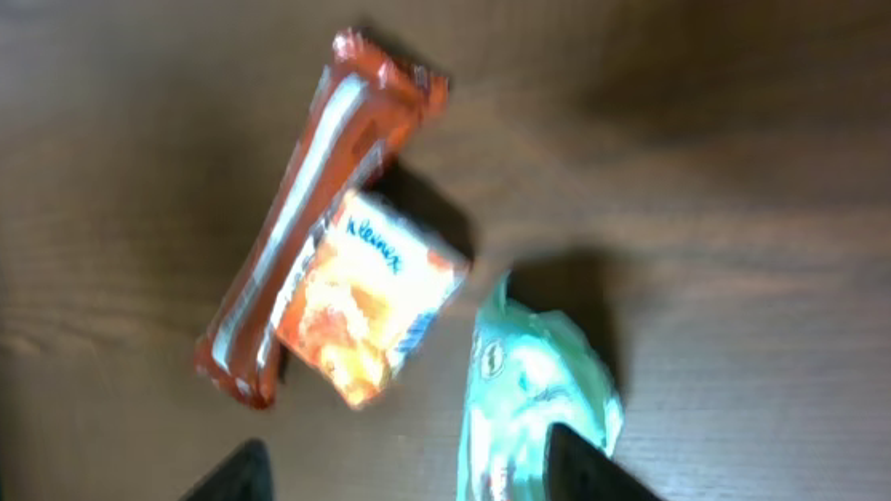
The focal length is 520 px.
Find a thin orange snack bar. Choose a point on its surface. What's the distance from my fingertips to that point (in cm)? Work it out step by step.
Where the fingertips would meet: at (392, 476), depth ≈ 9.5 cm
Thin orange snack bar: at (383, 93), depth ≈ 20.2 cm
Ahead = object depth − fingertip depth = 20.2 − 9.5 = 10.7 cm
Right of the fingertips ≈ -0.4 cm
Down from the fingertips ≈ -11.0 cm
Distance = √(ahead² + right² + down²) = √(10.7² + (-0.4)² + (-11.0)²) = 15.4 cm
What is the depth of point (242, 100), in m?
0.26
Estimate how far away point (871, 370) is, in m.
0.15
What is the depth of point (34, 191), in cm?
35.1
